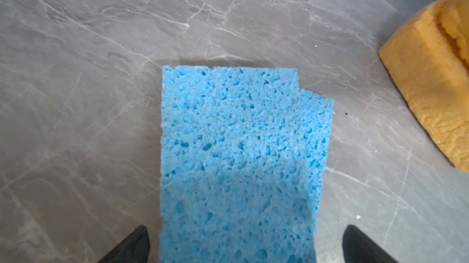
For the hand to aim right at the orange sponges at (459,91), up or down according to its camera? Up
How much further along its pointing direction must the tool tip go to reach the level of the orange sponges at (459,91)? About 59 mm
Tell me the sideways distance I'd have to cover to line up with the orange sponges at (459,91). 138 mm to the right
